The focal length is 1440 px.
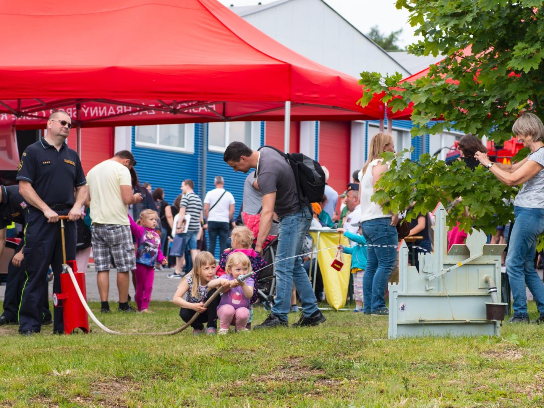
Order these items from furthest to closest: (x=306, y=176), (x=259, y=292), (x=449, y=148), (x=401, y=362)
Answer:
(x=449, y=148)
(x=259, y=292)
(x=306, y=176)
(x=401, y=362)

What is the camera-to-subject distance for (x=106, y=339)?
11.9 m

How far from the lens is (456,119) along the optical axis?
44.5ft

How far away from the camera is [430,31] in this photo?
1342 centimetres

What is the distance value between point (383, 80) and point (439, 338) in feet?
12.4

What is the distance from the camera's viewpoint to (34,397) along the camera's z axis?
25.8 ft

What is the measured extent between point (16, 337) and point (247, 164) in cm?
253

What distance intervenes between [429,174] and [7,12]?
6.40 metres

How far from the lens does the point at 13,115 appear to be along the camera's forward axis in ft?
69.7

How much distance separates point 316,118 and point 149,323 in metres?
7.49

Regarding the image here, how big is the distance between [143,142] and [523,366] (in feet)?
104

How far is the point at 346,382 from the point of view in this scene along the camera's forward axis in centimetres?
823

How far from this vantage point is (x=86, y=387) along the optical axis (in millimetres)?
8211

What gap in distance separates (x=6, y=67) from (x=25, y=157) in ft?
7.34

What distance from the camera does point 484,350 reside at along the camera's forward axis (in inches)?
377

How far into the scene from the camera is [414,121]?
43.6 ft

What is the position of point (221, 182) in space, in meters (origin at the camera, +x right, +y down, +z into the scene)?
(-1.00, -0.43, 28.60)

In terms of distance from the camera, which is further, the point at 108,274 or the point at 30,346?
the point at 108,274

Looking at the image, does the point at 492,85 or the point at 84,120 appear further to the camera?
the point at 84,120

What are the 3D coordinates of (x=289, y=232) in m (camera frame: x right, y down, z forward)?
(0.15, 0.26, 12.83)

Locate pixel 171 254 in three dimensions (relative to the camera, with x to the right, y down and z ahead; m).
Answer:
(-1.97, 0.98, 28.15)

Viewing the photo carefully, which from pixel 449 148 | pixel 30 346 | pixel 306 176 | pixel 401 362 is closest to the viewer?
pixel 401 362

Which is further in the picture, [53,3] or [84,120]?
[84,120]
